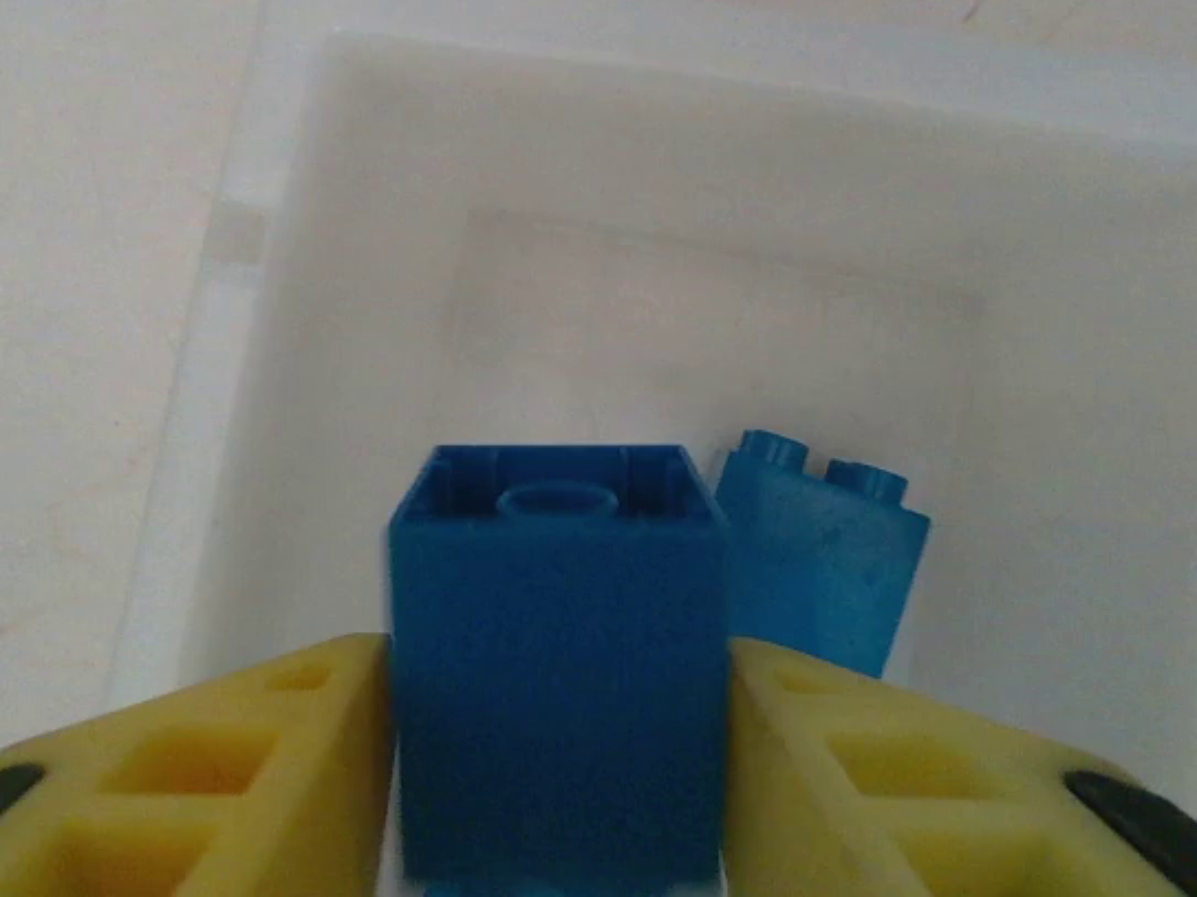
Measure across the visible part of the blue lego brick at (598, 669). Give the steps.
Real span ~ 3.1 cm
Endpoints: (393, 669), (726, 669)
Span in pixels = 726 - 393 = 333 px
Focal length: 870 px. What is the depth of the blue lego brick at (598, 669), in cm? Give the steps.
Depth = focal length * real span / span in pixels = 870 * 3.1 / 333 = 8.1 cm
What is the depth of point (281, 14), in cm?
10.2
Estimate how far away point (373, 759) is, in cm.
8.3
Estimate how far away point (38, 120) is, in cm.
19.3
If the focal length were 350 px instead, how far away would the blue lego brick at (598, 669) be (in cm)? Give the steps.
Depth = focal length * real span / span in pixels = 350 * 3.1 / 333 = 3.3 cm
